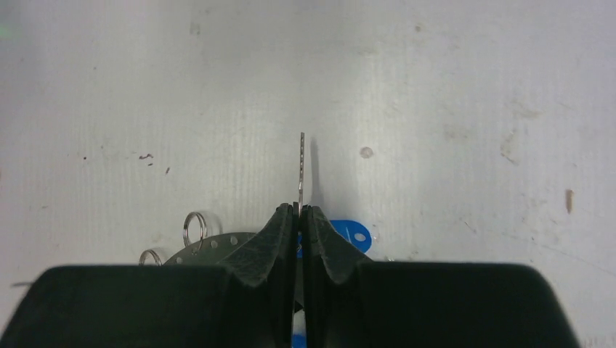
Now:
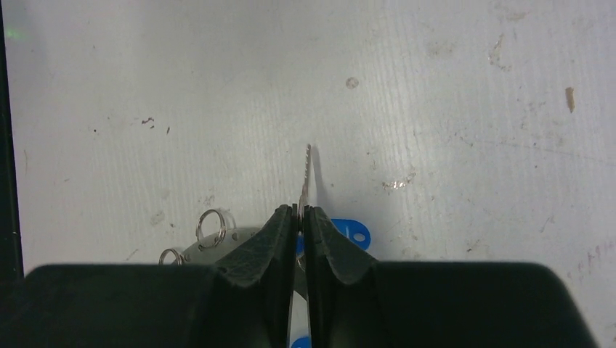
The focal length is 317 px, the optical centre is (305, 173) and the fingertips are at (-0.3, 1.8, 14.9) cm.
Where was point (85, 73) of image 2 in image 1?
[81, 95]
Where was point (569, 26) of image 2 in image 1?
[576, 132]
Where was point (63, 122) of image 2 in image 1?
[49, 144]
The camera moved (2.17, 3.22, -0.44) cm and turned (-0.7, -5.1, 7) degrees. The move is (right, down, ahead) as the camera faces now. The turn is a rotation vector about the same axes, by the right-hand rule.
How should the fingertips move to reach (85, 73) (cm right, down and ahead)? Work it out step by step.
In image 1: (81, 95)
Lens distortion: small
With the camera's turn undone = (81, 95) rotated by (0.7, 5.1, -7) degrees = (113, 120)
Shift in y = 120 - 73 = 47 px
Pixels from centre = 120 - 173 = -53 px
Depth = (focal length * move down - pixels from centre * move ahead) / shift = (317 * 3.22 - (-53) * (-0.44)) / 47 = (1020.74 - 23.32) / 47 = 997.42 / 47 = 21.2 cm
Right of the camera ~ -15.0 cm
Down from the camera ~ -6.8 cm
Offset = (right, down, depth) - fingertips = (-15.0, -6.8, 21.2) - (-0.3, 1.8, 14.9) = (-14.7, -8.6, 6.3) cm
Between the fingers? no
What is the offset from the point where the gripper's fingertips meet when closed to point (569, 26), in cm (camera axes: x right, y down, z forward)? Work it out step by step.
In image 1: (576, 132)
Lens distortion: small
With the camera's turn undone = (576, 132) rotated by (0.7, 5.1, -7) degrees = (622, 87)
Shift in y = 87 - 26 = 61 px
Pixels from centre = 87 - 173 = -86 px
Depth = (focal length * move down - pixels from centre * move ahead) / shift = (317 * 3.22 - (-86) * (-0.44)) / 61 = (1020.74 - 37.84) / 61 = 982.9 / 61 = 16.1 cm
Right of the camera ~ 13.6 cm
Down from the camera ~ -7.6 cm
Offset = (right, down, depth) - fingertips = (13.6, -7.6, 16.1) - (-0.3, 1.8, 14.9) = (13.9, -9.4, 1.2) cm
Between the fingers? no
